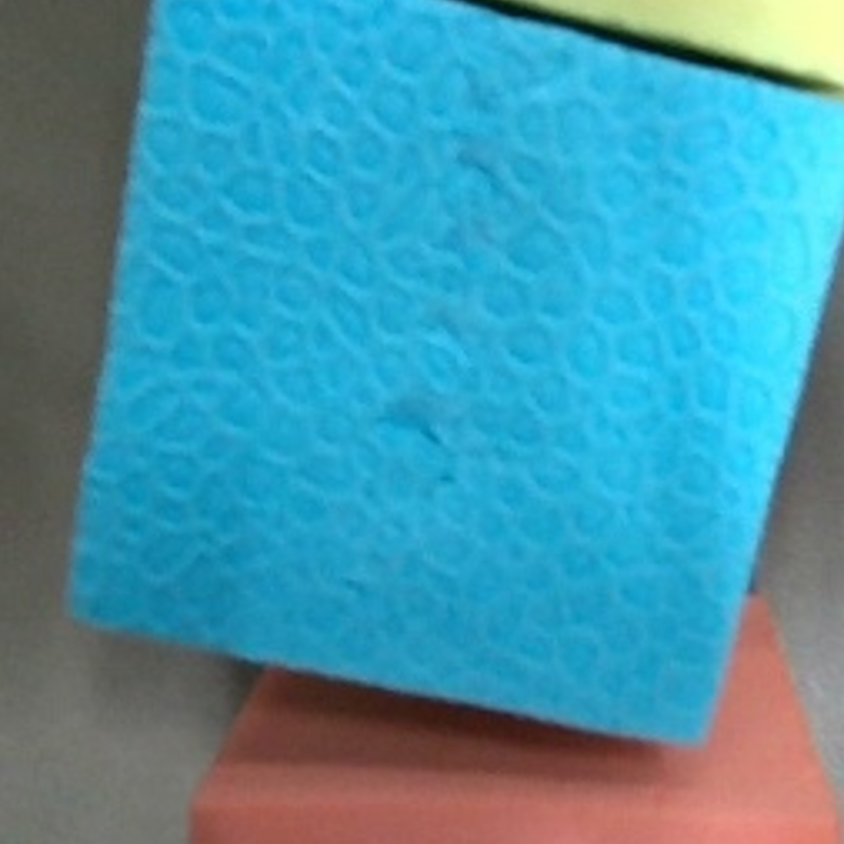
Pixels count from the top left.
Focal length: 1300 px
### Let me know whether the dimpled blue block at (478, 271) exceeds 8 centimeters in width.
No

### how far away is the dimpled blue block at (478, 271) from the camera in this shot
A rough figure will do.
11 centimeters

